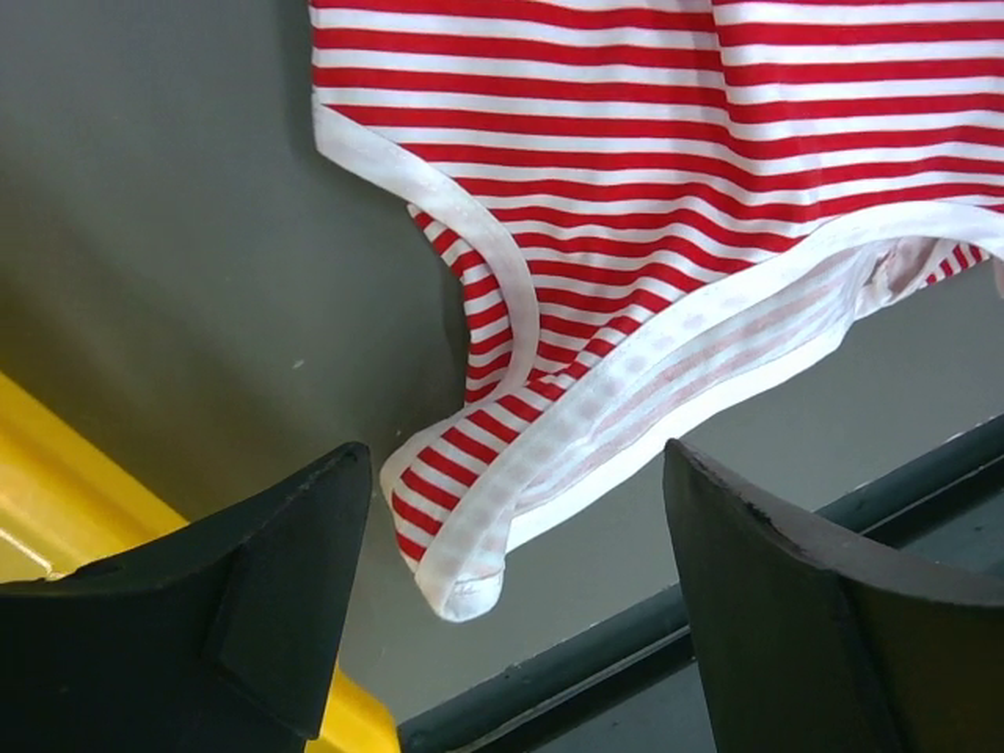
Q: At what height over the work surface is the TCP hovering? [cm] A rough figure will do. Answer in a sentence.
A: The drop is 7 cm.
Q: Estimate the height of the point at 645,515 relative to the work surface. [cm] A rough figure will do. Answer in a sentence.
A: Its height is 0 cm.
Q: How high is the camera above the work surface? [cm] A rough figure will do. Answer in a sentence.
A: It's 20 cm up.
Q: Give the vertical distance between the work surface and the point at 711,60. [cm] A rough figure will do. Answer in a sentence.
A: Its height is 5 cm.
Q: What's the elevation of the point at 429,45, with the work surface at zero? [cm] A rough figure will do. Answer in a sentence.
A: Its height is 3 cm.
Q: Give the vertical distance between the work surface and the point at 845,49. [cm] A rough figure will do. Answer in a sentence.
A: It's 7 cm up.
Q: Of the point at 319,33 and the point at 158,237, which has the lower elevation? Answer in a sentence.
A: It's the point at 158,237.
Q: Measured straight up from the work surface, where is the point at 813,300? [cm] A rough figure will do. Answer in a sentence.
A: Its height is 3 cm.
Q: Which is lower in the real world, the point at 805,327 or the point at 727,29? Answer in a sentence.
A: The point at 805,327 is lower.
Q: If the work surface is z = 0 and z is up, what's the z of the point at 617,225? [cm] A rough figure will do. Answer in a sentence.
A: Its height is 3 cm.
